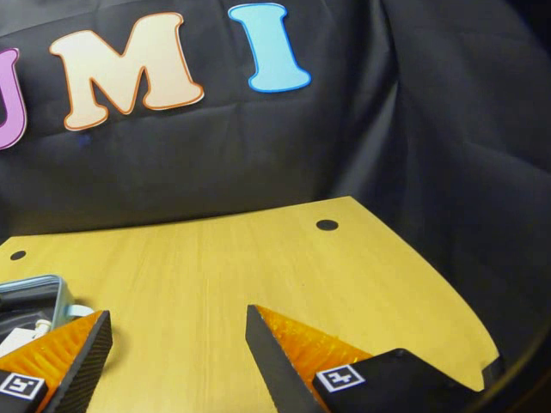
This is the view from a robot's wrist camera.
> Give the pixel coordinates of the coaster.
I can't find the coaster in this picture.
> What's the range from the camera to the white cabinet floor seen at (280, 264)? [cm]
I don't see any white cabinet floor in this image.
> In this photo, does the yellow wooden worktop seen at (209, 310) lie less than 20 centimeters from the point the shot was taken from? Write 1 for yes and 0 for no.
0
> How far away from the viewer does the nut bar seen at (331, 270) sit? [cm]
I can't tell, because I don't see any nut bar.
